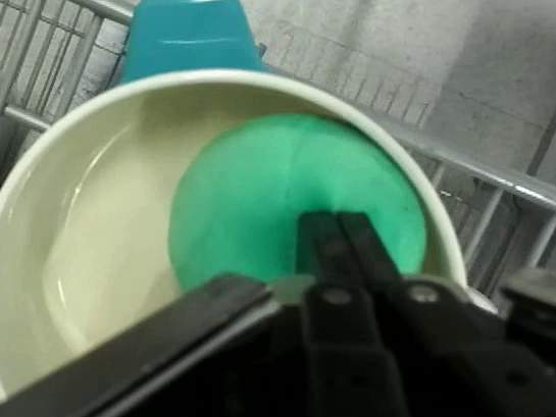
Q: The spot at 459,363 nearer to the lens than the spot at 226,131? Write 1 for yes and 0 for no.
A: 1
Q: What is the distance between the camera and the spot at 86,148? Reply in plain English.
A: The spot at 86,148 sits 7.5 inches from the camera.
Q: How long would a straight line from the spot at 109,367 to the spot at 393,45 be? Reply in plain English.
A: distance from the spot at 109,367 to the spot at 393,45 is roughly 34.7 inches
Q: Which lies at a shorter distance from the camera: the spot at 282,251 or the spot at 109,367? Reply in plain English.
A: Of the spot at 282,251 and the spot at 109,367, nearest the camera position is the spot at 109,367.
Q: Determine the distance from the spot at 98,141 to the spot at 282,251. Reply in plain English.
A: The 3D distance between the spot at 98,141 and the spot at 282,251 comes to 2.2 inches.
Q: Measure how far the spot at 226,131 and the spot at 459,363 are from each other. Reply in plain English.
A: Straight-line distance, the spot at 226,131 to the spot at 459,363: 4.1 inches.
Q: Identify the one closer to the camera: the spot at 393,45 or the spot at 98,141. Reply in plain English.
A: Looking at the spot at 393,45 and the spot at 98,141, what sits nearer the lens is the spot at 98,141.
